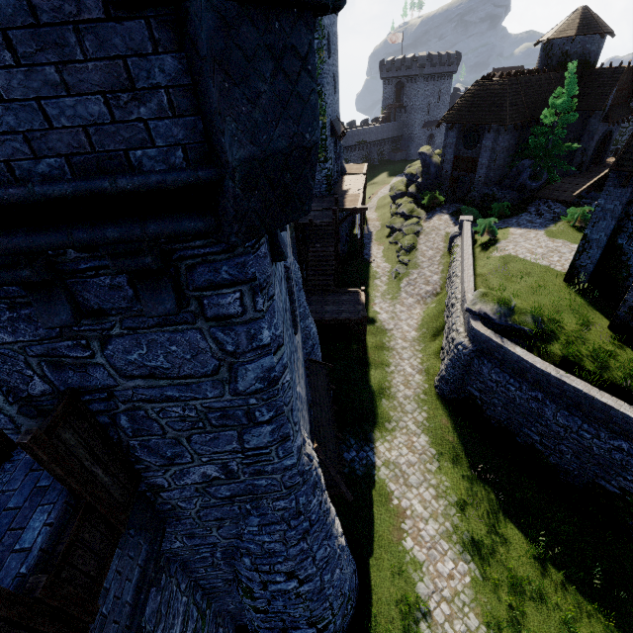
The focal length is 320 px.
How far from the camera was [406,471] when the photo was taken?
14.8 meters

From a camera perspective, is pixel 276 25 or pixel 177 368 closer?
pixel 276 25

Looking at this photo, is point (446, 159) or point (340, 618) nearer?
point (340, 618)

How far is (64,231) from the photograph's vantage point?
2377 millimetres

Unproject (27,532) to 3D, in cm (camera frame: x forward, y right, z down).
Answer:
(356, -325, 243)

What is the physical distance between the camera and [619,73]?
2981 cm

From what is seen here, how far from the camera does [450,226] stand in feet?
100.0

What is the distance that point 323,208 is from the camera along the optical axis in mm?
26094

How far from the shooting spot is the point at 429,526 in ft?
42.3

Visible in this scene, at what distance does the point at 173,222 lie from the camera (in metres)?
2.40

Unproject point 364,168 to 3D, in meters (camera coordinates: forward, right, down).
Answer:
(36.47, 5.53, -17.04)

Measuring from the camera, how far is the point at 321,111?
25.2m

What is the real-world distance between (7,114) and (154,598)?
8248 millimetres

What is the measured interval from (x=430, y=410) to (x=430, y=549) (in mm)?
6381

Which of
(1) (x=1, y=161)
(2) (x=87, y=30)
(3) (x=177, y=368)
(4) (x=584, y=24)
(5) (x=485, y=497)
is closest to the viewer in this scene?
(2) (x=87, y=30)

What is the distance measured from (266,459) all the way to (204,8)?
5.21m

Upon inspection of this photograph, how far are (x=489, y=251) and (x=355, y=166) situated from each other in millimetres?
21352

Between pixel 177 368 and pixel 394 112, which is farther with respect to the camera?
pixel 394 112

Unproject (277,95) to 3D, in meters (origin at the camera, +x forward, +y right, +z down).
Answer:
(2.07, -0.26, -1.44)

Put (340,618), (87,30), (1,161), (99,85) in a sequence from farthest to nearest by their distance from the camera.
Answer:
(340,618) > (1,161) > (99,85) > (87,30)

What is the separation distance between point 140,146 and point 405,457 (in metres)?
16.4

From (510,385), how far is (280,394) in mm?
13201

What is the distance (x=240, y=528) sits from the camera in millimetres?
6496
